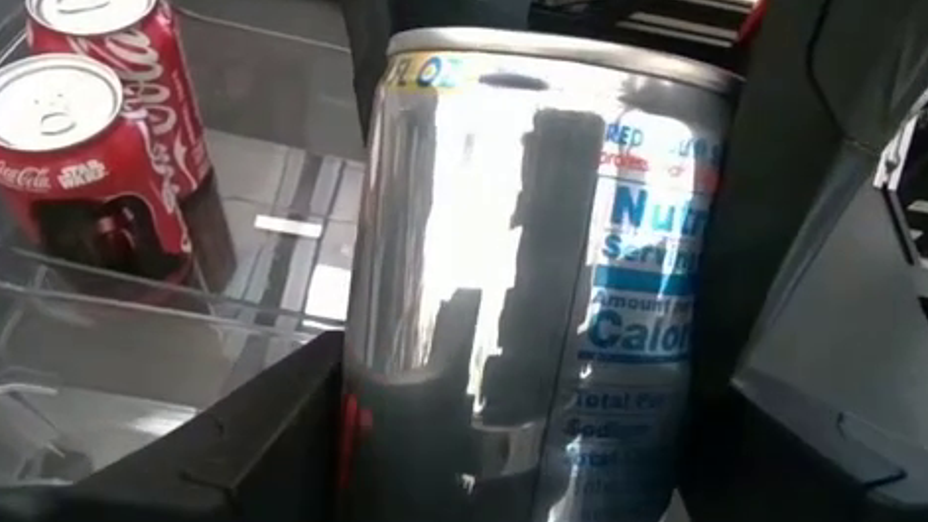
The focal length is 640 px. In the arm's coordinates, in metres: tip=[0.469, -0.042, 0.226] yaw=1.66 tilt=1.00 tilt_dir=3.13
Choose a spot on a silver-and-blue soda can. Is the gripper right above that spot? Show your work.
Silver-and-blue soda can: pixel (532, 284)
Going straight down, the gripper lands at: (515, 361)
Offset right in the image ≈ -0.007 m (measured in the arm's xy plane; from this camera angle, the point appears right of the landing spot)
Offset up in the image ≈ -0.012 m (measured in the arm's xy plane; from this camera angle, the point appears above the landing spot)
Image right, in the arm's axes = (cos(yaw), sin(yaw)) = (cos(1.66), sin(1.66)) = (-0.089, 0.996)
Image up, in the arm's axes = (-sin(yaw), cos(yaw)) = (-0.996, -0.089)
Move = offset right × image right + offset up × image up = -0.007 × (-0.089, 0.996) + (-0.012) × (-0.996, -0.089) = (0.013, -0.006) m
Target = tip + move = (0.469, -0.042) + (0.013, -0.006) = (0.482, -0.048) m
Length of the move = √(0.013² + (-0.006)²) = 0.014 m
Lined up (within 0.02 m)? 0.014 < 0.02, so yes
